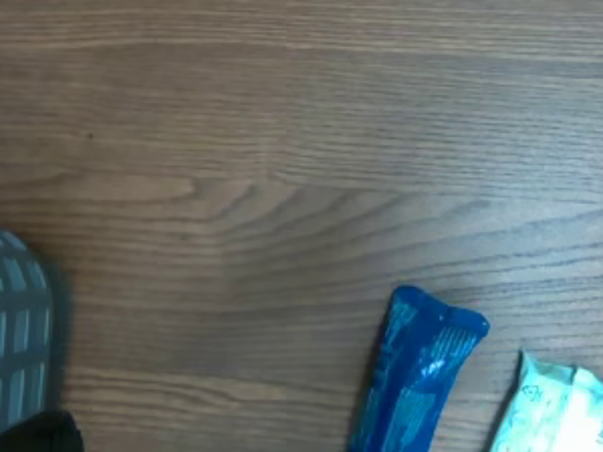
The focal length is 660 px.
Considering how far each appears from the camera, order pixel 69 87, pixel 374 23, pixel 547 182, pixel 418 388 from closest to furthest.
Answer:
1. pixel 418 388
2. pixel 547 182
3. pixel 374 23
4. pixel 69 87

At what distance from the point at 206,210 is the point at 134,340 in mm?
93

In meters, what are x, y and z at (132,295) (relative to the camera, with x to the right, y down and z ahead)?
(-0.104, 0.044, 0.440)

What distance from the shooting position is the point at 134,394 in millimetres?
437

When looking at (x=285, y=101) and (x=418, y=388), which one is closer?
(x=418, y=388)

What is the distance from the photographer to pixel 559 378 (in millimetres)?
367

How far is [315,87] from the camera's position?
0.424 meters

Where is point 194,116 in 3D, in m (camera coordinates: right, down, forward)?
(-0.066, -0.071, 0.439)

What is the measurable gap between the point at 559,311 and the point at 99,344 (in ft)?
0.952

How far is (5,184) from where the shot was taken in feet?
1.512

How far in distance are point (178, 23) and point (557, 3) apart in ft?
0.806

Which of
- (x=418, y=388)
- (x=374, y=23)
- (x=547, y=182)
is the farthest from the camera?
(x=374, y=23)

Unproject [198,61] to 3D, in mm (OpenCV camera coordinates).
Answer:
(-64, -106, 440)

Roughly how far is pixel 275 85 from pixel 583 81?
19.7cm

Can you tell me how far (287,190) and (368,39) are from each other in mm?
110

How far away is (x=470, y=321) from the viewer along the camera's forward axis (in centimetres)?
37.2

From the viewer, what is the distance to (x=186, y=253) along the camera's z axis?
0.435m

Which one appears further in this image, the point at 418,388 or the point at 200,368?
the point at 200,368

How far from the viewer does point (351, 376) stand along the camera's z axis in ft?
1.346

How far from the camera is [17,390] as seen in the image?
14.44 inches

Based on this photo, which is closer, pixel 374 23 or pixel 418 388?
pixel 418 388

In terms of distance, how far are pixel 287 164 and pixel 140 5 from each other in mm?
144

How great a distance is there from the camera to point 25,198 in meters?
0.458
